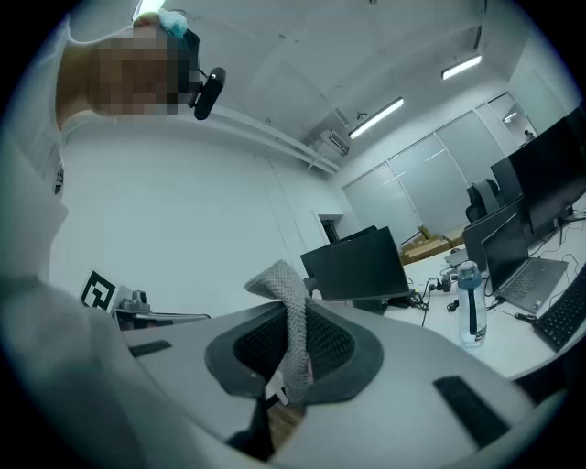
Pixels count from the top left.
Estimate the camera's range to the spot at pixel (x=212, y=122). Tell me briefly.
Approximately 3.9 ft.
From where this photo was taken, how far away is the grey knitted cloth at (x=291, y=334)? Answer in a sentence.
The grey knitted cloth at (x=291, y=334) sits about 0.3 ft away.
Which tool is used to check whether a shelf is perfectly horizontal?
A spirit level
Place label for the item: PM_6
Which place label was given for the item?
PM_6
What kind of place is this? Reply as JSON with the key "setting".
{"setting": "office"}
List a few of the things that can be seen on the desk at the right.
laptop, keyboard, water bottle, monitor, cables
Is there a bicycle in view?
No, there isn't.
